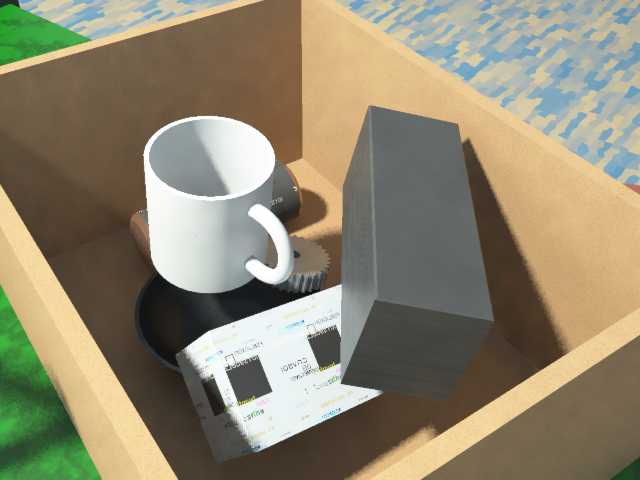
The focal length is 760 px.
**Question:** what is distance of the block near <410, 259> to the camera
(in inches) Round it.
**Answer:** Maybe 15 in.

**Question:** Find the distance between the box near <269, 375> and the camera. (in inches) Round it.
**Answer:** It's roughly 17 in from the lens.

**Question:** Could you figure out which of the surface at <590, 128> and the mug near <213, 226> is farther away?
**Answer:** The farther one is the surface at <590, 128>.

**Question:** How far does the camera sit from the surface at <93, 91> (inches)? Round it.
**Answer:** The depth is 22 in.

